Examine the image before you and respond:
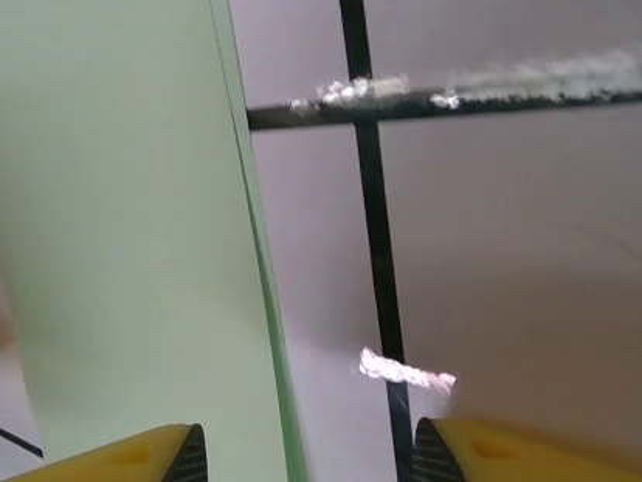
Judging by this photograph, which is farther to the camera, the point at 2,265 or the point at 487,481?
the point at 2,265

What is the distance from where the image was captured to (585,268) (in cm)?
7.7

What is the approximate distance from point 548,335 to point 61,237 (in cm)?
11.6

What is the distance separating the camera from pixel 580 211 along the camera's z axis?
75 mm

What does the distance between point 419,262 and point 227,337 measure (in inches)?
1.91

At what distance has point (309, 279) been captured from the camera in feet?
0.343

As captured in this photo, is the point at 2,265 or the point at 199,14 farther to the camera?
the point at 2,265

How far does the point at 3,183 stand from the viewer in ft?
0.517

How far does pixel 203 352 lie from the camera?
0.422 ft

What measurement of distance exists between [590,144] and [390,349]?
1.74 inches

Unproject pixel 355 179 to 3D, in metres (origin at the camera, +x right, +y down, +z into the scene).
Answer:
(0.005, -0.009, 0.093)

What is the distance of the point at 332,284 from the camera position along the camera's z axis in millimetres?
102

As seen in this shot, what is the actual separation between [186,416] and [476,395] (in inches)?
2.89

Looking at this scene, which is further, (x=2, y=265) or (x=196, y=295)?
(x=2, y=265)

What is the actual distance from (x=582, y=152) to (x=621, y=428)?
0.036 m

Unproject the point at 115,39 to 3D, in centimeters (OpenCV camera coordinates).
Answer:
(-4.0, -3.9, 11.5)

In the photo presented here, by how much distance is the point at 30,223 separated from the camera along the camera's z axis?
156 millimetres

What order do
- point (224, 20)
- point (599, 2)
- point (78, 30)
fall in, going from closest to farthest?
point (599, 2) < point (224, 20) < point (78, 30)

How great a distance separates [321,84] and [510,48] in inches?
1.12

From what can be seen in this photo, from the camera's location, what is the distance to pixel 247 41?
0.317 ft

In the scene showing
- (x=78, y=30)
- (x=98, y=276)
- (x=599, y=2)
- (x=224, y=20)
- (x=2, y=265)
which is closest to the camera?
(x=599, y=2)

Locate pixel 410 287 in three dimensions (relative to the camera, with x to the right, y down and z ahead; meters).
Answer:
(0.013, 0.007, 0.093)

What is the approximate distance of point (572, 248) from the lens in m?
0.077
